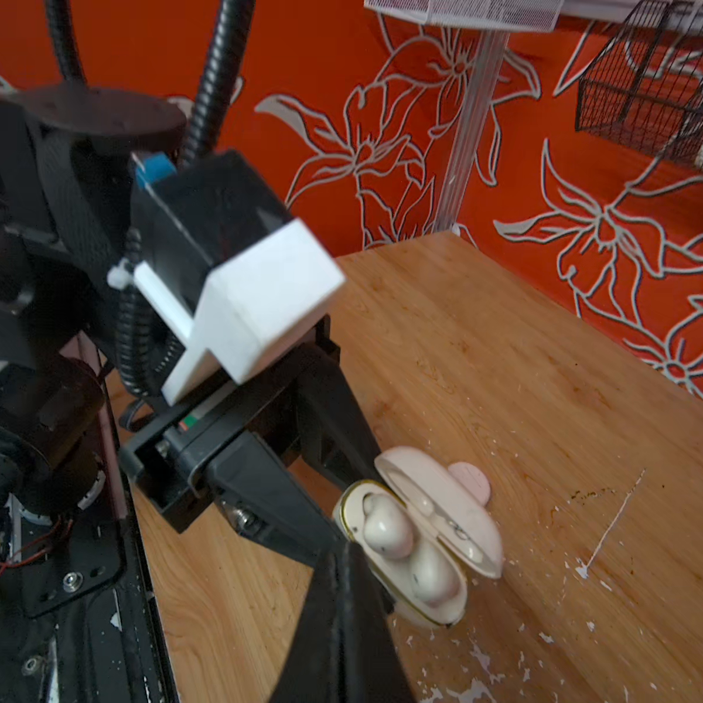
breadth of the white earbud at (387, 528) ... 17 mm.
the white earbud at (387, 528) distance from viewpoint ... 130 mm.
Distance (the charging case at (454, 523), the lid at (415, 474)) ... 20 mm.
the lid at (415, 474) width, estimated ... 18 mm.
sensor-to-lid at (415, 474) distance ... 142 mm.
